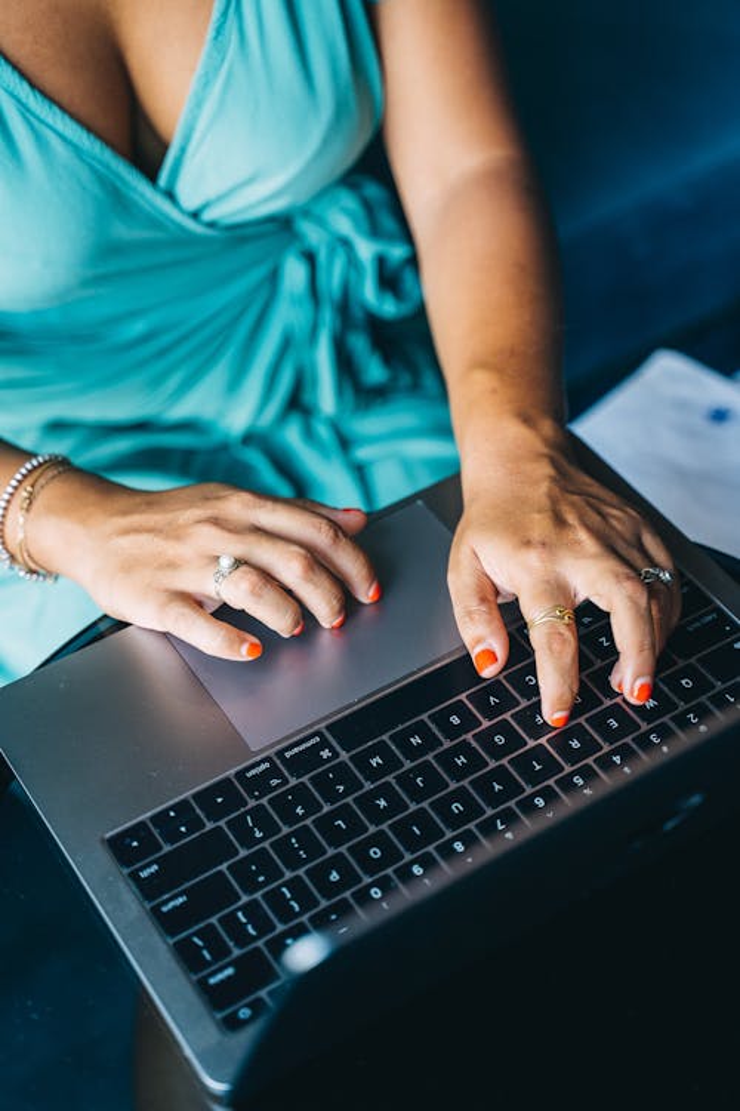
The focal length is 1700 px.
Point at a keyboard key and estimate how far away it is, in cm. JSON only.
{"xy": [404, 702], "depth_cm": 70.4}
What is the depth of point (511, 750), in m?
0.689
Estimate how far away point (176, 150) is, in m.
0.837
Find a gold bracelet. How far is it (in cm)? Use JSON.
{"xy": [25, 510], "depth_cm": 81.9}
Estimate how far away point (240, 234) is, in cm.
89.3
